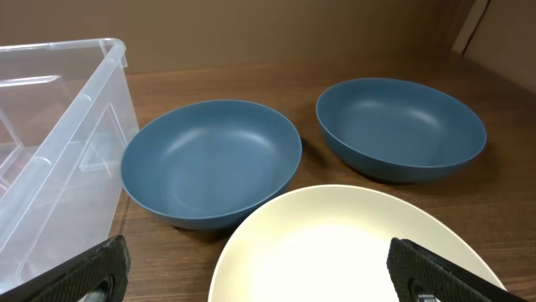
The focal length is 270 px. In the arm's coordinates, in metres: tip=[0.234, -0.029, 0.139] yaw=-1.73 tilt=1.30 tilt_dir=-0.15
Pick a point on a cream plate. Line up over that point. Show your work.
Cream plate: at (304, 254)
Spot straight below the gripper: below the picture
Offset right in the picture ≈ 0.033 m
Offset up in the picture ≈ 0.081 m
Picture right, in the arm's axes = (cos(yaw), sin(yaw)) = (cos(-1.73), sin(-1.73)) = (-0.159, -0.987)
Picture up, in the arm's axes = (-sin(yaw), cos(yaw)) = (0.987, -0.159)
Move = offset right × picture right + offset up × picture up = 0.033 × (-0.159, -0.987) + 0.081 × (0.987, -0.159) = (0.075, -0.045) m
Target = tip + move = (0.234, -0.029) + (0.075, -0.045) = (0.309, -0.074) m
Length of the move = √(0.075² + (-0.045)²) = 0.087 m
Lined up before the move (within 0.02 m)? 0.087 ≥ 0.02, so no
